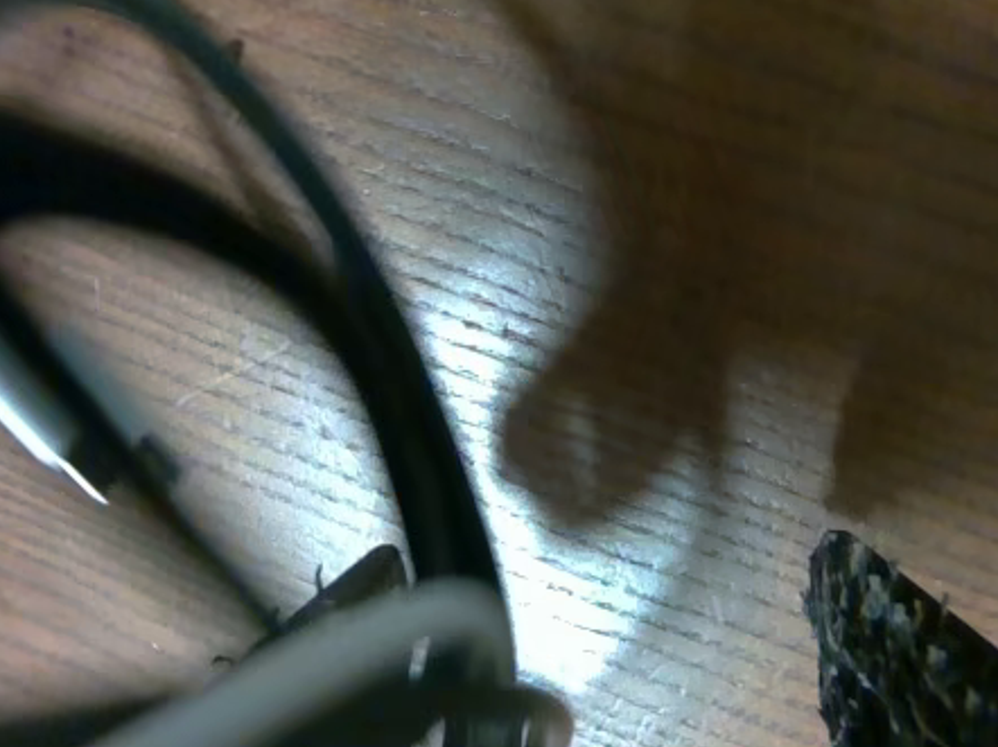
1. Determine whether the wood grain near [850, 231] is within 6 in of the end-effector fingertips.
yes
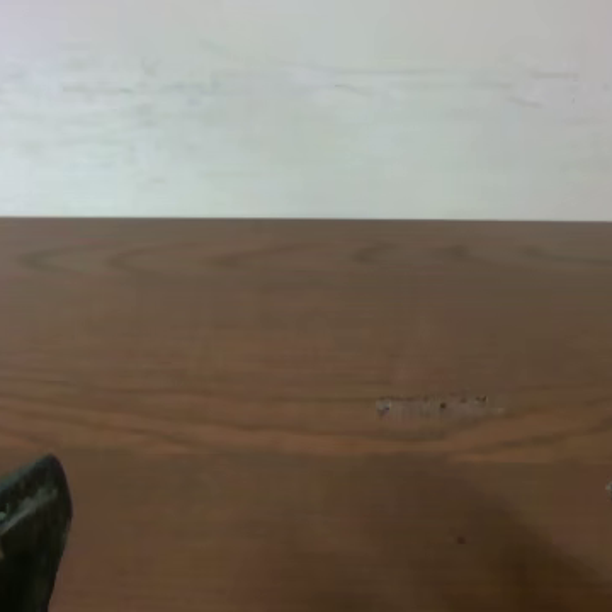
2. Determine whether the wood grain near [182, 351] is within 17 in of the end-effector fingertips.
yes
